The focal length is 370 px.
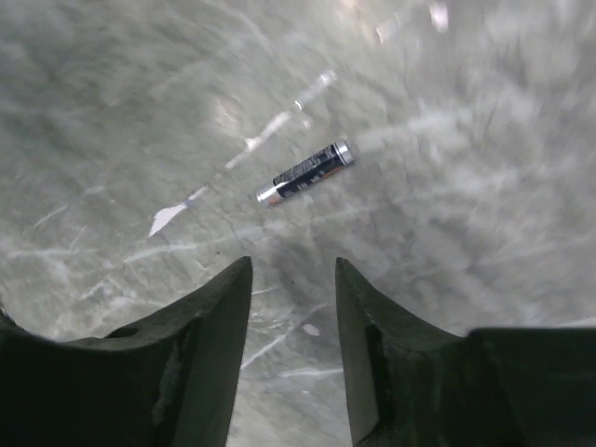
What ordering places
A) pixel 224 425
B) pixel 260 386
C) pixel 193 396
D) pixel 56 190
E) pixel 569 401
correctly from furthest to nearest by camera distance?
pixel 260 386 > pixel 56 190 > pixel 224 425 > pixel 193 396 > pixel 569 401

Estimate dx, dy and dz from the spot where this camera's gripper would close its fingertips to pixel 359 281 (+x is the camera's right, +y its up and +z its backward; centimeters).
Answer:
(2.2, 0.0, 3.6)

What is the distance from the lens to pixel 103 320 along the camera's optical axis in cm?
19.2

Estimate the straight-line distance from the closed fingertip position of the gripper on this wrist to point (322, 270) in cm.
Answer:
2.3

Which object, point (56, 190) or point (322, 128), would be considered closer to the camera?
point (322, 128)

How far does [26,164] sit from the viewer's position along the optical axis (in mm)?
170

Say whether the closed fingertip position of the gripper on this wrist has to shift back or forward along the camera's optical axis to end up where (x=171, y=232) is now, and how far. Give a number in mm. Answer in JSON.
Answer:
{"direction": "forward", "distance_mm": 22}

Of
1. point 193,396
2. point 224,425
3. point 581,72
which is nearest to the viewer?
point 193,396

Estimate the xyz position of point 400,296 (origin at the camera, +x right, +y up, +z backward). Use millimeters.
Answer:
(44, -34, -167)

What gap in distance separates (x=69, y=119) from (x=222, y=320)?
0.416 feet

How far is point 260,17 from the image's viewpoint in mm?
139

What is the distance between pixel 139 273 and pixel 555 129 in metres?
0.192

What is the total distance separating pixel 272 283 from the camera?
0.568 ft

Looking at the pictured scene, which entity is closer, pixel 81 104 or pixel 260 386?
pixel 81 104

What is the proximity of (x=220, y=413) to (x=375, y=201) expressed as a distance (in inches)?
3.88

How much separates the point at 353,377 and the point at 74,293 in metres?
0.168

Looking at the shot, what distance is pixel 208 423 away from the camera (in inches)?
3.30

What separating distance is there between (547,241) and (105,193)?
0.196 meters

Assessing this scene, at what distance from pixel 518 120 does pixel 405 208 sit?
0.053 meters

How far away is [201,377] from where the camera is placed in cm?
7.8

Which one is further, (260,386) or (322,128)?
(260,386)

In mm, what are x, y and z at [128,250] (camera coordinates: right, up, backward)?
(-86, -14, -177)

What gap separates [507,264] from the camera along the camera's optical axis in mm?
156

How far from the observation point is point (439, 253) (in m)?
0.159

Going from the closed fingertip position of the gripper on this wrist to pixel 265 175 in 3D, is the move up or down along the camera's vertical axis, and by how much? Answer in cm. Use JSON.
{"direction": "up", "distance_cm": 3.8}

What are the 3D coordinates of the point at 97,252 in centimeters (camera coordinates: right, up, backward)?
(-10.3, -1.6, -18.0)

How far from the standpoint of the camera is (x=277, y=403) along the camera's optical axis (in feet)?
0.640
